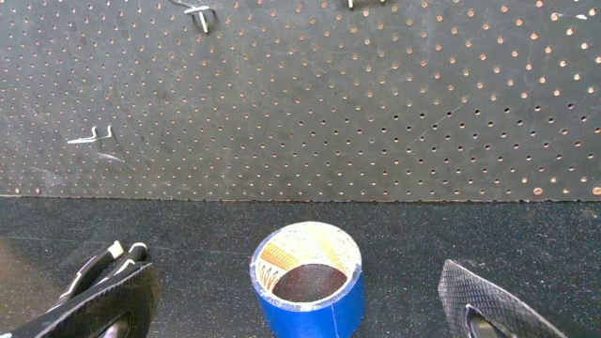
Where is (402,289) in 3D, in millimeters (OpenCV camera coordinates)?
(89, 101, 264)

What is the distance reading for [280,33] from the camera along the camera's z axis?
1.017 ft

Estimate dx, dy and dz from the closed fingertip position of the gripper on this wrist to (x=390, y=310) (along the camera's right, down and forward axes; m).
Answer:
(0.074, 0.082, 0.150)

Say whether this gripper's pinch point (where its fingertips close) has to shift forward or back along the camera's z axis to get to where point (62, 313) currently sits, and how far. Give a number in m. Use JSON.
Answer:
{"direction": "back", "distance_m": 0.034}

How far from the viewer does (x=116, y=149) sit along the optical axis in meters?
0.436

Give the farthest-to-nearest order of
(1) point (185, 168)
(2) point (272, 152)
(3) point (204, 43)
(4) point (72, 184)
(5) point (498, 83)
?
(4) point (72, 184) > (1) point (185, 168) > (2) point (272, 152) > (3) point (204, 43) > (5) point (498, 83)

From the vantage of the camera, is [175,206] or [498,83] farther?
[175,206]

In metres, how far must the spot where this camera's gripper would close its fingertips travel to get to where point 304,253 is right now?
0.200

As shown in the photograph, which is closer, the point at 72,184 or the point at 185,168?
the point at 185,168

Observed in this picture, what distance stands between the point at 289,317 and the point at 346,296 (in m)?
0.042

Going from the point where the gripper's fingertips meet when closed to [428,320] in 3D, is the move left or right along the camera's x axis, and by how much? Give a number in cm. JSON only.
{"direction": "right", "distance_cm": 10.0}

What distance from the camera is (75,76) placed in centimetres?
39.9

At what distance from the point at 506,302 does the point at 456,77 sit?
267 millimetres

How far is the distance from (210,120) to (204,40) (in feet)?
0.299

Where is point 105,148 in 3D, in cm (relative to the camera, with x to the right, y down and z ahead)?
(-27.9, -3.3, 44.1)

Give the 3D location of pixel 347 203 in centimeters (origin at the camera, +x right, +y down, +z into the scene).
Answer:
(6.1, 3.9, 38.0)

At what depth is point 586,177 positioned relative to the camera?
30.1 centimetres

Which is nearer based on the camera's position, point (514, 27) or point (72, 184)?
point (514, 27)

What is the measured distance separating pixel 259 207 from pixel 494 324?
34.5cm

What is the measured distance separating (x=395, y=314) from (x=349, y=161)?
0.169m

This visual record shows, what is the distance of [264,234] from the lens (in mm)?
356

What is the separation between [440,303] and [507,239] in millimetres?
104

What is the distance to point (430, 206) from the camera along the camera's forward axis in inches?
13.80

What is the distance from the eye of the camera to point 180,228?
0.390m

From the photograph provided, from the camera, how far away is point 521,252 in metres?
0.278

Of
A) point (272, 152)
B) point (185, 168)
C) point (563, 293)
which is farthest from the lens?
point (185, 168)

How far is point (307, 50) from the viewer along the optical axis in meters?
0.311
